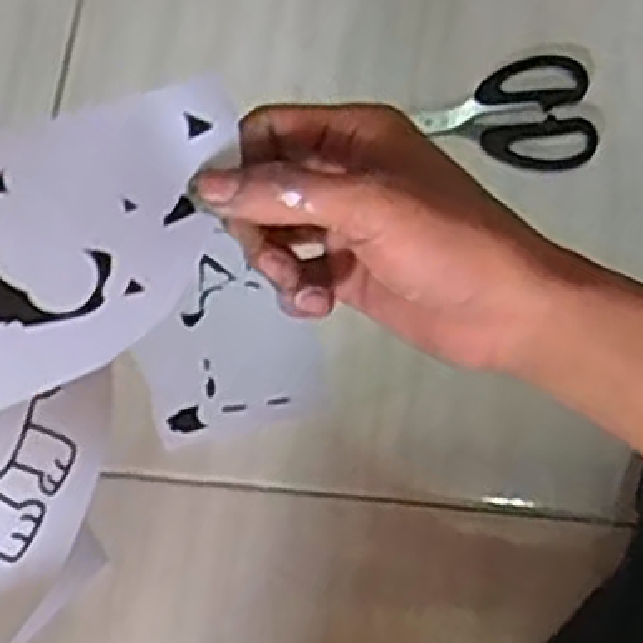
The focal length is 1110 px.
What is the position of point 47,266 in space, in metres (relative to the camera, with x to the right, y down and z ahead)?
(-0.086, -0.017, 0.352)

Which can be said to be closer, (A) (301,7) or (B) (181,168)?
(B) (181,168)

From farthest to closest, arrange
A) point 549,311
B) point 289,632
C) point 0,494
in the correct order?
point 289,632
point 549,311
point 0,494

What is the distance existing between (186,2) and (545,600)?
0.472 meters

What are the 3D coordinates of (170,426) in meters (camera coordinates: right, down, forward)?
(-0.090, 0.063, 0.660)

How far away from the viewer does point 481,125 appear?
2.337 ft

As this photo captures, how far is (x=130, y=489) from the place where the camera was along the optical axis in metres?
0.647

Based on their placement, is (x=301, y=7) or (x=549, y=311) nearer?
(x=549, y=311)

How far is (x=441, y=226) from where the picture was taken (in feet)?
1.204

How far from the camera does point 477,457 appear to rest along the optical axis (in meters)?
0.645

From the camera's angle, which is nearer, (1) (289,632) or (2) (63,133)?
(2) (63,133)

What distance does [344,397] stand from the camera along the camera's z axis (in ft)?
2.132

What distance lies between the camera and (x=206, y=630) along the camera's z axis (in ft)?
2.036

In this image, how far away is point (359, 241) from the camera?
1.225ft

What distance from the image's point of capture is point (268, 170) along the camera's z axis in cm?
38.0

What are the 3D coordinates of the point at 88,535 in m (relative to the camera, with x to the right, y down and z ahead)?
(-0.133, 0.122, 0.630)

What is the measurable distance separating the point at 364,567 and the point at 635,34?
397mm

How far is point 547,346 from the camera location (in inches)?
15.02

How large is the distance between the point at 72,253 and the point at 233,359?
30.9 centimetres

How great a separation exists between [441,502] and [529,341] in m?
0.279

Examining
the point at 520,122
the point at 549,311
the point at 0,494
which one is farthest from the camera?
the point at 520,122

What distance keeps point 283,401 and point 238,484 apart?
55 millimetres

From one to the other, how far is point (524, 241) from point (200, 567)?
13.09 inches
